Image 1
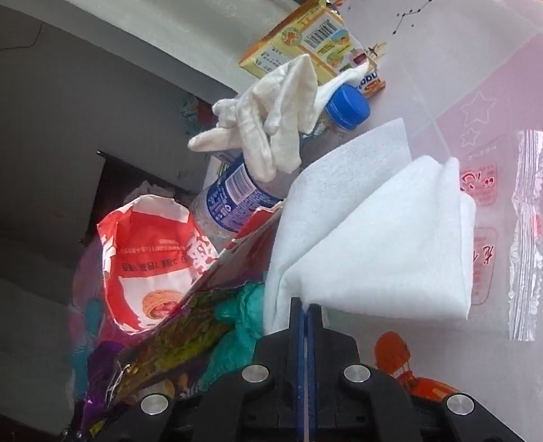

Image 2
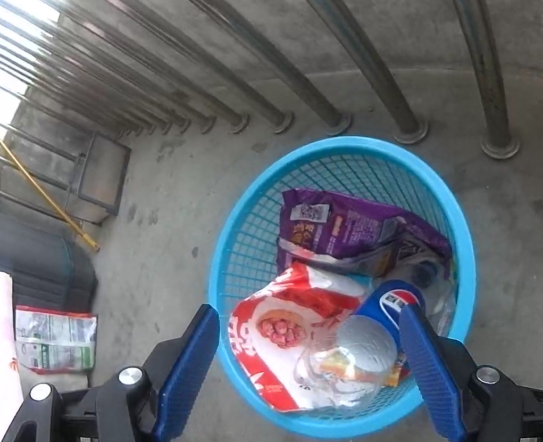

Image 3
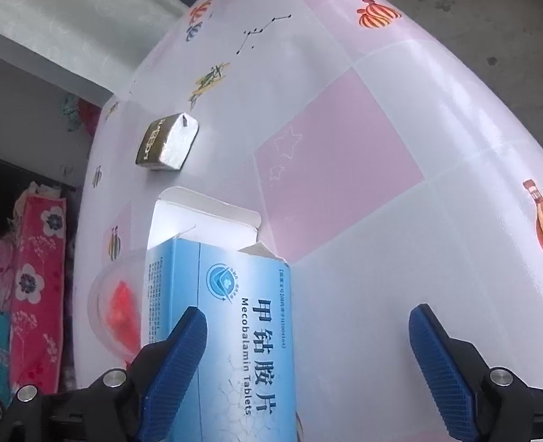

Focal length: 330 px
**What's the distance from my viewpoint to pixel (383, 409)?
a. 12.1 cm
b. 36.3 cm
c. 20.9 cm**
a. 12.1 cm

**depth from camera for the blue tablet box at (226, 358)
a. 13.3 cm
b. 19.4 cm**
a. 13.3 cm

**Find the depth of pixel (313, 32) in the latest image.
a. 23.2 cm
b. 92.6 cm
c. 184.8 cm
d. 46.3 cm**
a. 23.2 cm

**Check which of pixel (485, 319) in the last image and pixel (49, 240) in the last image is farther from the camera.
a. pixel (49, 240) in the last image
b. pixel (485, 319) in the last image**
a. pixel (49, 240) in the last image

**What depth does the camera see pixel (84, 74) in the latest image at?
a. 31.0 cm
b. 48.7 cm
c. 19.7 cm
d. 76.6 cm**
d. 76.6 cm

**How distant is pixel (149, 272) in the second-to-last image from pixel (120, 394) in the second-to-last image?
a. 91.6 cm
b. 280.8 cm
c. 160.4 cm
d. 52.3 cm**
a. 91.6 cm

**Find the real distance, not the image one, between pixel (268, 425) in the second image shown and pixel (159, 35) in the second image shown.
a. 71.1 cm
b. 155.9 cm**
a. 71.1 cm

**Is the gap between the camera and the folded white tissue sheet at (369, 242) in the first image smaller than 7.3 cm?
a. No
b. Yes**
a. No

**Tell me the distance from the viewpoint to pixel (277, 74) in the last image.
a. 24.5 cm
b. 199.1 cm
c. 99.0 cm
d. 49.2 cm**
a. 24.5 cm

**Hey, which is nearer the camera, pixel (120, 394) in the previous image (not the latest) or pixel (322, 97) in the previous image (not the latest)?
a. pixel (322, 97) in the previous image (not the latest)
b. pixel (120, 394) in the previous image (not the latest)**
b. pixel (120, 394) in the previous image (not the latest)

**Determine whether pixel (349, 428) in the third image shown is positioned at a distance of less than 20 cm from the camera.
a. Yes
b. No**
a. Yes

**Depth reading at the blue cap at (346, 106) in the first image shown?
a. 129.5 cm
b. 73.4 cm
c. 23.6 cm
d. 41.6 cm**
c. 23.6 cm

